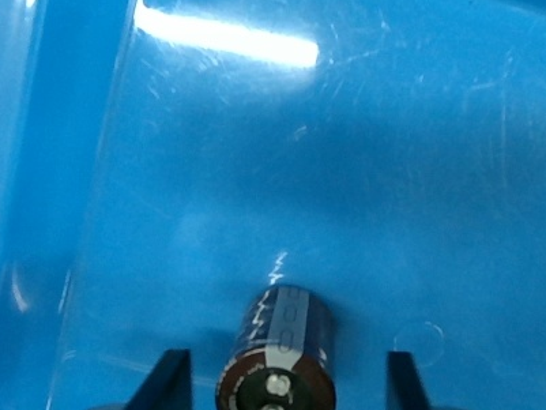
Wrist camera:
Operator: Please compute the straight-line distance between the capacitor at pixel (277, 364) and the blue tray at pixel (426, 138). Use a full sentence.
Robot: The straight-line distance between the capacitor at pixel (277, 364) and the blue tray at pixel (426, 138) is 7.8 centimetres.
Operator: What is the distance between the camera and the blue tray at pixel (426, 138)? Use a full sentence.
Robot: The distance from the camera to the blue tray at pixel (426, 138) is 15.6 centimetres.
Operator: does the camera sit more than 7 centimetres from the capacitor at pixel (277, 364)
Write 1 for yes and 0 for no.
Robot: 1
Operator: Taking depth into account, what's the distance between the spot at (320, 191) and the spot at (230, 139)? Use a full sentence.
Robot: Measured point to point, the spot at (320, 191) and the spot at (230, 139) are 3.2 centimetres apart.
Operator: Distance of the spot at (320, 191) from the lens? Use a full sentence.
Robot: The spot at (320, 191) has a depth from the camera of 16.3 centimetres.
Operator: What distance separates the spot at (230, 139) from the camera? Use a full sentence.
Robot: The distance between the lens and the spot at (230, 139) is 16.2 centimetres.
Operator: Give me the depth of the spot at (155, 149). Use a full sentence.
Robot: The spot at (155, 149) appears at a camera distance of 16.5 centimetres.
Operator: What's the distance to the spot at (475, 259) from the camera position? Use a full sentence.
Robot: The camera sees the spot at (475, 259) at a depth of 16.2 centimetres.
